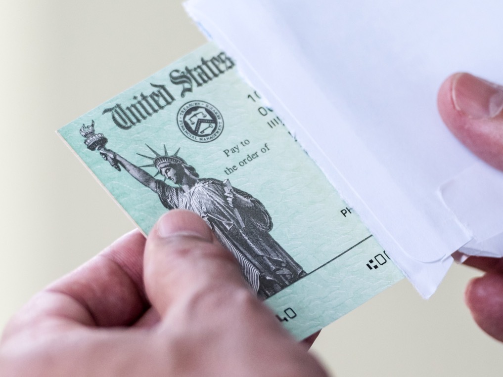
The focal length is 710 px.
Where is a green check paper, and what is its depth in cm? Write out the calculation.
Pixel: (234, 185)
Endpoints: (120, 95), (370, 296)
Size in the image = √((370 − 120)² + (296 − 95)²) = 321 px
Physical size ≈ 8.3 cm
Distance = focal length × physical size / size in the image = 710 × 8.3 / 321 = 18.4 cm
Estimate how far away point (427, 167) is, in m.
0.190
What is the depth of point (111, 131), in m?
0.182
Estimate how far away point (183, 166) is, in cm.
18.3
